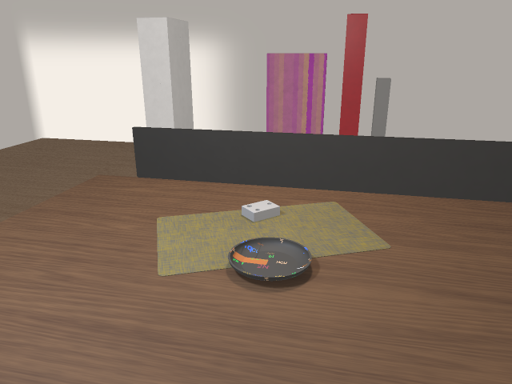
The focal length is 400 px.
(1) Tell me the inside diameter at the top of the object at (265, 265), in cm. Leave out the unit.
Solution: 15.3
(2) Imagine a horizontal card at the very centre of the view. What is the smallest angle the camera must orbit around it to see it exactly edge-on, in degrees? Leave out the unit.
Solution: 19
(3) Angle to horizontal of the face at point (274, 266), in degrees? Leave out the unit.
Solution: 0
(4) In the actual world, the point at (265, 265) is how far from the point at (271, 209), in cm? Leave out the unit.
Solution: 24.6
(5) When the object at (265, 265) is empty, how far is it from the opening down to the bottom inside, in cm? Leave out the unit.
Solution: 1.9
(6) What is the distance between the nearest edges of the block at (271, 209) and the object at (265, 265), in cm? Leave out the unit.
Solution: 13.1
